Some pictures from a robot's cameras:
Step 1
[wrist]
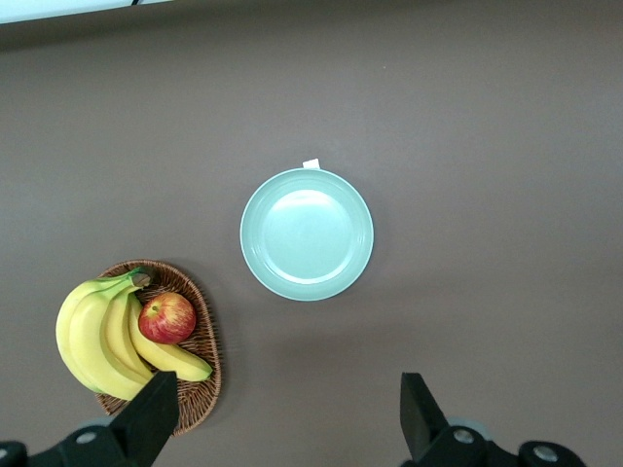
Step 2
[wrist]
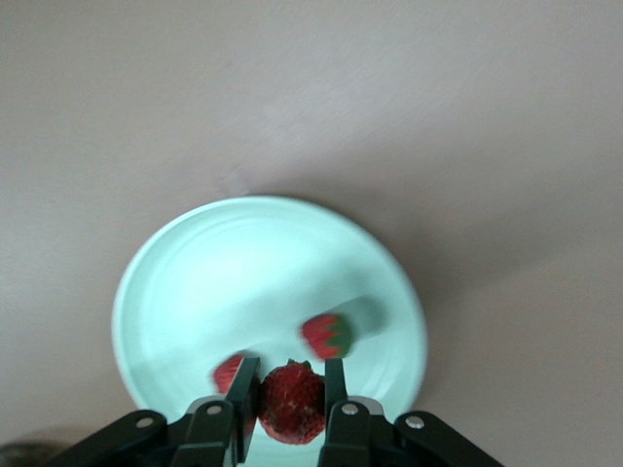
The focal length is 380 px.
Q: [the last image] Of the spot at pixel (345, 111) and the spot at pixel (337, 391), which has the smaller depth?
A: the spot at pixel (337, 391)
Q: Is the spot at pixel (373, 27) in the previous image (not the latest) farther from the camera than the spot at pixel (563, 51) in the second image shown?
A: yep
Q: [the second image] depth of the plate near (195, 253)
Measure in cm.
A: about 24.3 cm
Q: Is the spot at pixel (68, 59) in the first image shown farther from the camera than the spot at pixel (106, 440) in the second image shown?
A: yep
